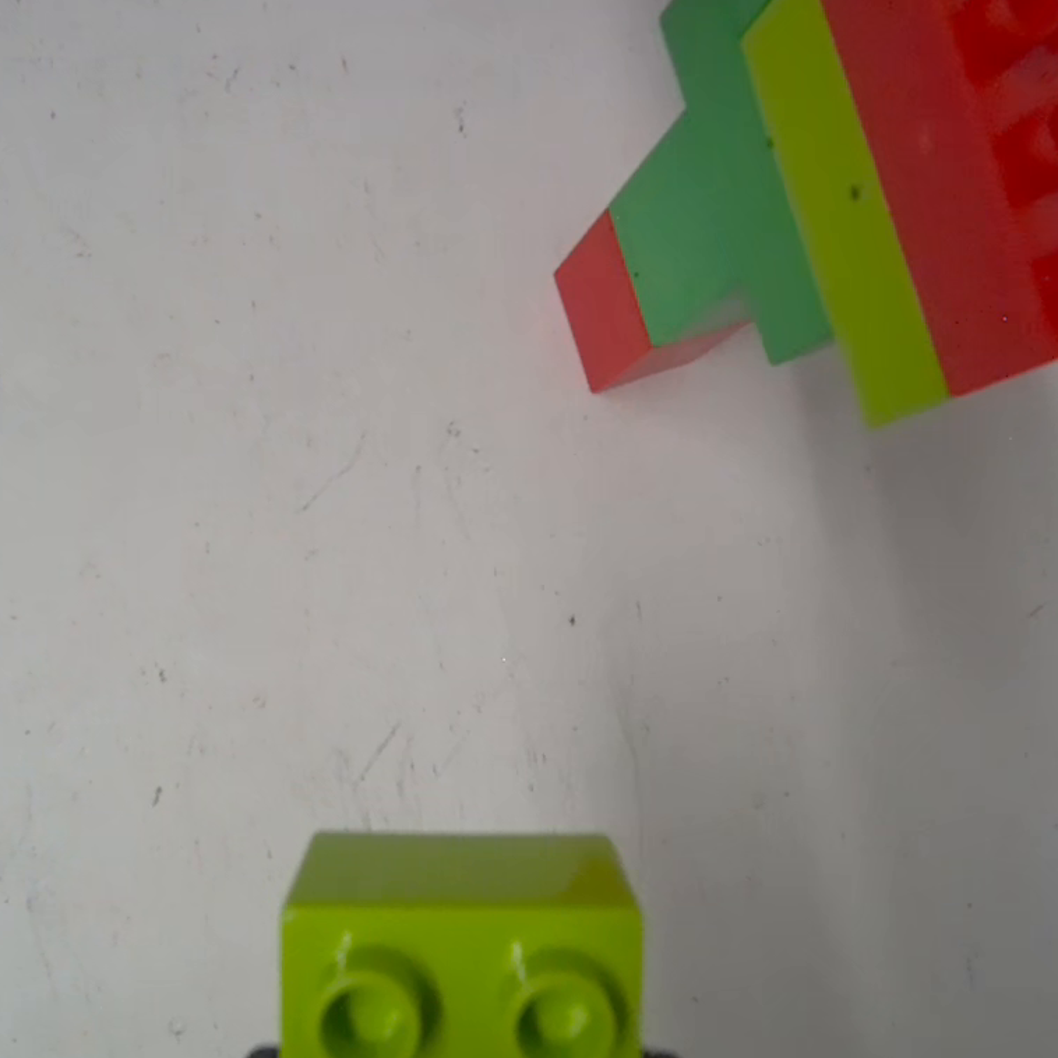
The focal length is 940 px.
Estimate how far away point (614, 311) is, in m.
0.225
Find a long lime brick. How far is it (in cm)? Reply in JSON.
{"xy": [835, 191], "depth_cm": 14.6}
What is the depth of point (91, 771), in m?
0.214
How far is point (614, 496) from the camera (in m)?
0.249
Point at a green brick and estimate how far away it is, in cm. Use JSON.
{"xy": [464, 948], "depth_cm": 8.2}
